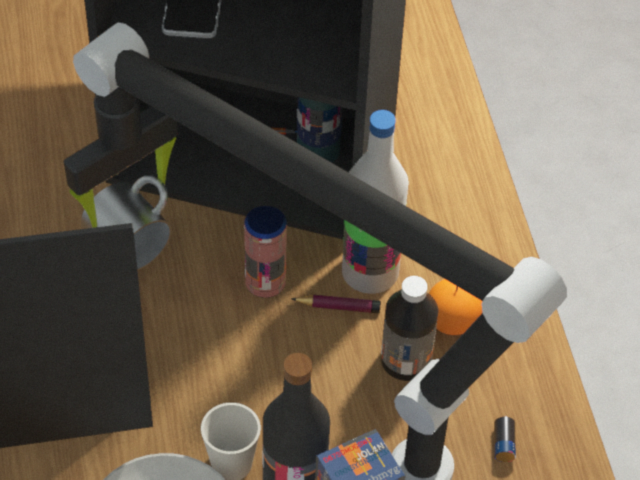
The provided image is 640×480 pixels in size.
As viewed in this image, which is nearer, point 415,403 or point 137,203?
point 415,403

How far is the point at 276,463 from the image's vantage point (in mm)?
1903

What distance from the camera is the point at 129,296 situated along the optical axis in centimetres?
179.3

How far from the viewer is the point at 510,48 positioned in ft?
11.138

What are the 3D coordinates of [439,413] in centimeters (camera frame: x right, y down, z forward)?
(13.3, 19.3, 189.1)

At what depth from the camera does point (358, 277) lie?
2.210m

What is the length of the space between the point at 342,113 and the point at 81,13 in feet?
1.441

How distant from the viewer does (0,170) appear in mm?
2342

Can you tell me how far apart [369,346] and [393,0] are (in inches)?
17.42

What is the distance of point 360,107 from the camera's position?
6.784ft

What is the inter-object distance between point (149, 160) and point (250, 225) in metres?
0.280

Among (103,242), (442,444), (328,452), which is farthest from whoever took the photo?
(442,444)

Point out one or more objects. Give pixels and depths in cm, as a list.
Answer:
- cup [231,439]: 206.9 cm

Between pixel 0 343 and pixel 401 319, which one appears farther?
pixel 401 319

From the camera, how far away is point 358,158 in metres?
2.143

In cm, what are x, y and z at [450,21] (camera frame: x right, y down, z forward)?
(19.5, -32.7, 254.0)

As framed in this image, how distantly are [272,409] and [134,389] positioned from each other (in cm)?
17.3

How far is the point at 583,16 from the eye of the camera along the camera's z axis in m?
3.455
